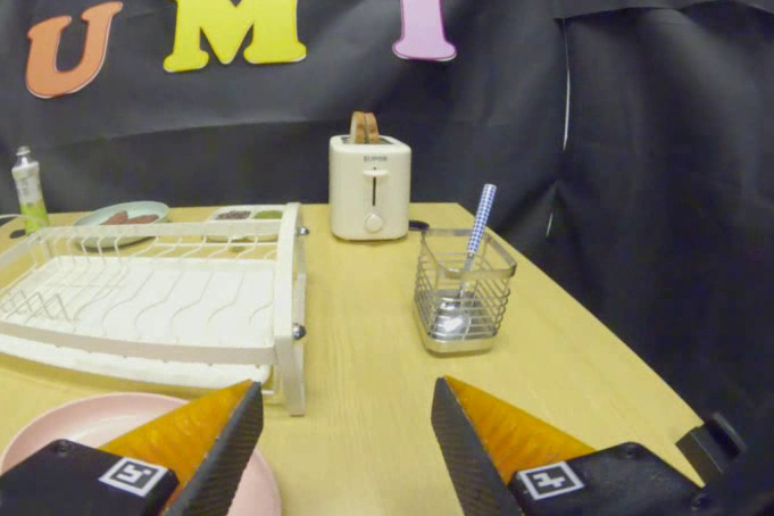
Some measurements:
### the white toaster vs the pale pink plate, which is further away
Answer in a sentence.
The white toaster is the more distant one.

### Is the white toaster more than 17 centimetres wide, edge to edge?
no

